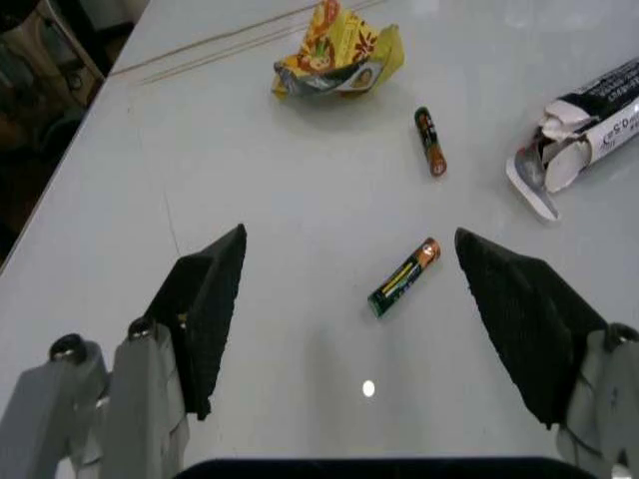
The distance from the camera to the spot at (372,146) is 22 cm.
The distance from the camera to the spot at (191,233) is 21 cm.
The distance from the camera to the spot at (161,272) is 20 cm.
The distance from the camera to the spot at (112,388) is 7 cm.
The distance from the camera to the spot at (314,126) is 24 cm.
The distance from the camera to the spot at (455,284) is 16 cm.
